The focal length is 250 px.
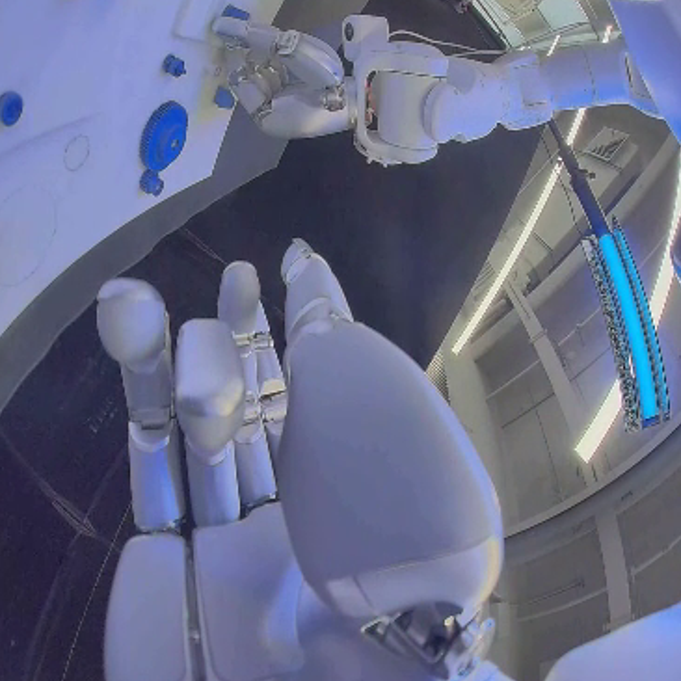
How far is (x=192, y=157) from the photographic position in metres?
0.268

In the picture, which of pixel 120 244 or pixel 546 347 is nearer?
pixel 120 244

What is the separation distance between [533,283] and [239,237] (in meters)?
3.456

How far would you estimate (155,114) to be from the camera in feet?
0.513

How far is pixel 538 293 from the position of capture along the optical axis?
2540 millimetres

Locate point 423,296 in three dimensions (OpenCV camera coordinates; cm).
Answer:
(44.1, -18.6, 128.9)

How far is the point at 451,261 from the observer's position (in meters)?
1.237

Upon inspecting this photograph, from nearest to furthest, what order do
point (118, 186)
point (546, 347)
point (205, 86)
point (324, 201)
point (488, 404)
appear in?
point (118, 186), point (205, 86), point (324, 201), point (546, 347), point (488, 404)

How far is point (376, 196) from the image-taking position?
1.068 m

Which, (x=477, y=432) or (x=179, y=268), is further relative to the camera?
(x=477, y=432)

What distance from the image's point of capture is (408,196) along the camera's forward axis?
1.088 m

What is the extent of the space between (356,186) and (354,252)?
0.241 meters

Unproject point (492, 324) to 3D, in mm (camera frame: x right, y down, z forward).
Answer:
(1877, -162, 2794)

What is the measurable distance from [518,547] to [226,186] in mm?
2296

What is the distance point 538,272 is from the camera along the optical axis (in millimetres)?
2703

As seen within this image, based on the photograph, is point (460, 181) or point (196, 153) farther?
point (460, 181)

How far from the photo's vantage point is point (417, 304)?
1.300 metres

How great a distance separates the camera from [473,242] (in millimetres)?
1218

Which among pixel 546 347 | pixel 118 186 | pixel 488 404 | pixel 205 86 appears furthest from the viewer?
pixel 488 404

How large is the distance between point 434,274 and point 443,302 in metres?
0.147

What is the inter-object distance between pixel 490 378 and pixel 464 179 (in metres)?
2.247

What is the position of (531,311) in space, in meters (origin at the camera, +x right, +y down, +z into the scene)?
(1.969, -0.244, 2.168)

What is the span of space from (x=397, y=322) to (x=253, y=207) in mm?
844
